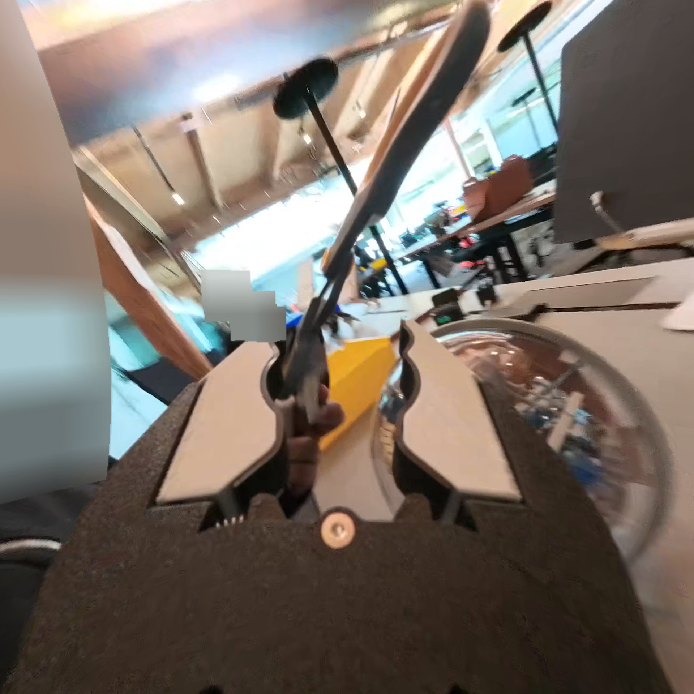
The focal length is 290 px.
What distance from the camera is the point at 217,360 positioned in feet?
7.552

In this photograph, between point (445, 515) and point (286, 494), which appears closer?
point (445, 515)

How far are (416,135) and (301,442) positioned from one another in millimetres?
225

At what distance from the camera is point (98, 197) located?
4008mm

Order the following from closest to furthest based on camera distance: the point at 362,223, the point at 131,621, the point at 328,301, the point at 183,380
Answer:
the point at 131,621
the point at 362,223
the point at 328,301
the point at 183,380

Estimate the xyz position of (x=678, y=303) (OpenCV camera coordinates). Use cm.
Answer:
(48.8, -6.3, 42.8)

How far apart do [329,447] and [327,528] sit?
564 millimetres

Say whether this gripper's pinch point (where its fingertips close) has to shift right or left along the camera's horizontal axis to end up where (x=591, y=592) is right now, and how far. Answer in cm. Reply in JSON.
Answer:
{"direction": "right", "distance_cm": 4.0}

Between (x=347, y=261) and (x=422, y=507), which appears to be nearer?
(x=422, y=507)

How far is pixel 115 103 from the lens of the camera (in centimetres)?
179.6

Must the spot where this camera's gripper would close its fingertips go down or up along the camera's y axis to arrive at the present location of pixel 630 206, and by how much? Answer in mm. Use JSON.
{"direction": "up", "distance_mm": 166}

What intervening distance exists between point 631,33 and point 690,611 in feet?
1.906

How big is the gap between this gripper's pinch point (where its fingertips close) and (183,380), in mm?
1532

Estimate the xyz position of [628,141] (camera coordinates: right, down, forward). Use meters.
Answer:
(0.355, -0.259, 0.366)

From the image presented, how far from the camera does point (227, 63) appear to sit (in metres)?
1.984

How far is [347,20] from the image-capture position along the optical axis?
227.2cm

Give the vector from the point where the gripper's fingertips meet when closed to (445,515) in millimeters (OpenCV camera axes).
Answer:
(23, 53, -86)

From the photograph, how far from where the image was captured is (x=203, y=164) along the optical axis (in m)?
4.296

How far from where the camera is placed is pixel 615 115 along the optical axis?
1.240 ft

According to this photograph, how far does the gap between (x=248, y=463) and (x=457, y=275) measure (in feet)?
15.928

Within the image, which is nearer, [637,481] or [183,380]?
[637,481]

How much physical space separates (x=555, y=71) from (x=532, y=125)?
1.003m

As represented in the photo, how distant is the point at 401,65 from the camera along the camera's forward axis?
4.847m

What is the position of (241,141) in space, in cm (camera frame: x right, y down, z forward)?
(-167.8, -327.3, 463.7)

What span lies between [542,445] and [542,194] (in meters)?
2.396

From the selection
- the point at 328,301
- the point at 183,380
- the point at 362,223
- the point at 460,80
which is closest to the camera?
the point at 460,80

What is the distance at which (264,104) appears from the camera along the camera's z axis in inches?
161.69
